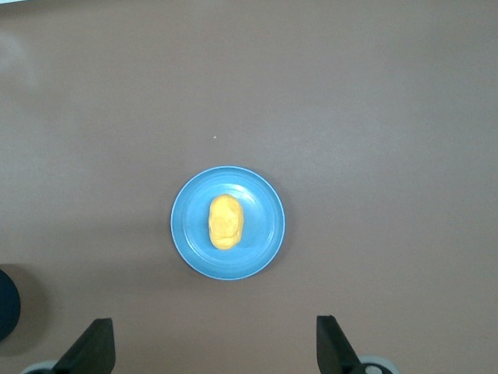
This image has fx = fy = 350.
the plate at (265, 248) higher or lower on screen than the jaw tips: Higher.
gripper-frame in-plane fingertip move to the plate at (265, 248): Right 6.2 centimetres, down 8.1 centimetres.
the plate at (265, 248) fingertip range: 44.5 centimetres.
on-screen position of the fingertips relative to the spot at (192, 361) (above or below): Above.
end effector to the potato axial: 39.3 centimetres.
